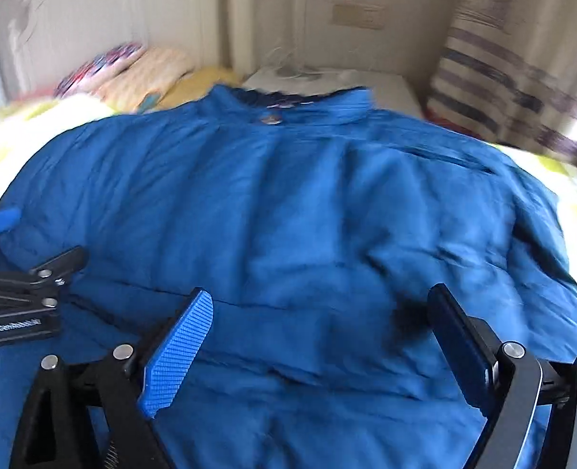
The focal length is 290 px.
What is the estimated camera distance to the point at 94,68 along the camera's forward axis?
645 millimetres

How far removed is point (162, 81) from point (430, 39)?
896 millimetres

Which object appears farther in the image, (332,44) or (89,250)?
(332,44)

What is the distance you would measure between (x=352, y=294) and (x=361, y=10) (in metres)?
0.97

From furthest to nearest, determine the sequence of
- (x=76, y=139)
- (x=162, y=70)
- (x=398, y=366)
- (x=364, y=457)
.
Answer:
(x=162, y=70)
(x=76, y=139)
(x=398, y=366)
(x=364, y=457)

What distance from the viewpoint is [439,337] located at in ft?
0.31

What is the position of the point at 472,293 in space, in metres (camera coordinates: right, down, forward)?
(0.084, 0.029, 0.114)

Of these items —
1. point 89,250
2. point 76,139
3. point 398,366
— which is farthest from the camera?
point 76,139

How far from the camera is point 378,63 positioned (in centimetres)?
84.5

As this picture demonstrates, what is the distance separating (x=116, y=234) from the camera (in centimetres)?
15.6

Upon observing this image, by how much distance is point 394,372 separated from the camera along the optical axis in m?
0.10

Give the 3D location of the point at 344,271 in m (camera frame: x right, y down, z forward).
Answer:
(0.025, 0.017, 0.130)

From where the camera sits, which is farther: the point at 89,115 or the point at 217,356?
the point at 89,115

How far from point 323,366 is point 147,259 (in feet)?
0.34

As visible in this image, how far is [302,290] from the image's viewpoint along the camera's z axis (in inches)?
5.03

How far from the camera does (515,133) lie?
0.43 m

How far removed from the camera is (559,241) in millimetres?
124

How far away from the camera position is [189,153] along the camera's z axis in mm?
182

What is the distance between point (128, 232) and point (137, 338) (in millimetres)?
63

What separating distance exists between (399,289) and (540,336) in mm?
84

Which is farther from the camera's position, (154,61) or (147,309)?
(154,61)

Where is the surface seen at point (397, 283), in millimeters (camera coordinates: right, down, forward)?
(48, 23, 123)
